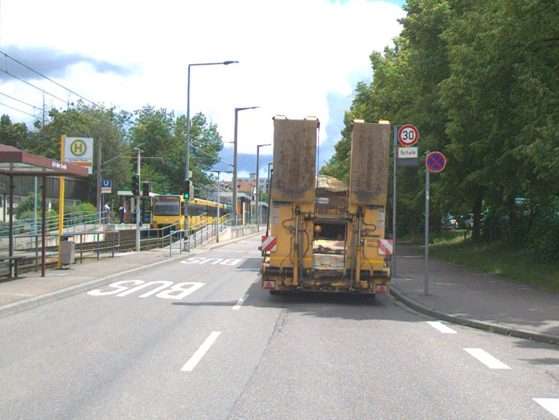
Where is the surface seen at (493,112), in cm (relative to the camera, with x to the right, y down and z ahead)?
(551, -238, 1987)

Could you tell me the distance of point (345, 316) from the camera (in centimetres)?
1350

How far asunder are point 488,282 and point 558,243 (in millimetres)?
6500

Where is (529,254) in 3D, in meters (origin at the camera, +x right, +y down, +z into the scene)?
(9.35, 1.58, 28.69)

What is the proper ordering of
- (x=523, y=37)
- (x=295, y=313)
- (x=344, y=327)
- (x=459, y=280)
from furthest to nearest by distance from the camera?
(x=459, y=280)
(x=523, y=37)
(x=295, y=313)
(x=344, y=327)

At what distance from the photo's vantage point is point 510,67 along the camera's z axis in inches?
760

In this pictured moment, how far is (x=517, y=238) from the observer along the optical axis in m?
32.8

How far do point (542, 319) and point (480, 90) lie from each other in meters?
6.62

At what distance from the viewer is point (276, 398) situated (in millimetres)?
6900

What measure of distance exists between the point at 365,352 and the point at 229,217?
45969mm

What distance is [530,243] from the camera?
104 feet

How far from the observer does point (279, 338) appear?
1072 cm

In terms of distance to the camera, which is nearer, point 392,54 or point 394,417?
point 394,417

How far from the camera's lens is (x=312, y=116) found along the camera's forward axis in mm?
14191

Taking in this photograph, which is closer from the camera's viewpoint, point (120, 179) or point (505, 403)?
point (505, 403)

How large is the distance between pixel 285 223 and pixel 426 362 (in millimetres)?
5793

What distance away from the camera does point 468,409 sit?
21.7 feet

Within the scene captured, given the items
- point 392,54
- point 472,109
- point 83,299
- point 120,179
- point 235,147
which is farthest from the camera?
point 120,179

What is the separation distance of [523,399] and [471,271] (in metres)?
18.3

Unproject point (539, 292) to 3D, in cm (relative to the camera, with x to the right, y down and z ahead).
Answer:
(593, 178, 1745)

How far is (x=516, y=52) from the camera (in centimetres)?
1671

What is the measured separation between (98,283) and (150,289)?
1.11 meters

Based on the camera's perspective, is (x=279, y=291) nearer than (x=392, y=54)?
Yes
